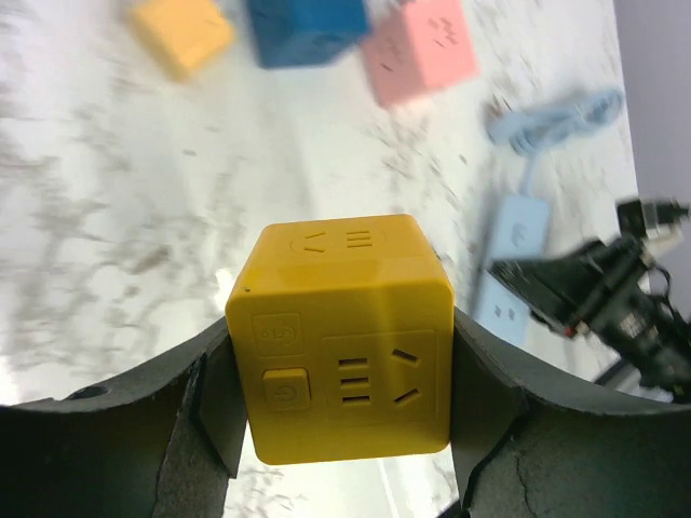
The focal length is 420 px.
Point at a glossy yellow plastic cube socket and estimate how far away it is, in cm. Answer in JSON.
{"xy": [340, 335], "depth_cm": 10.9}
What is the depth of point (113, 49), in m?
0.243
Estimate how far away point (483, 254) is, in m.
0.419
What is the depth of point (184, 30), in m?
0.239
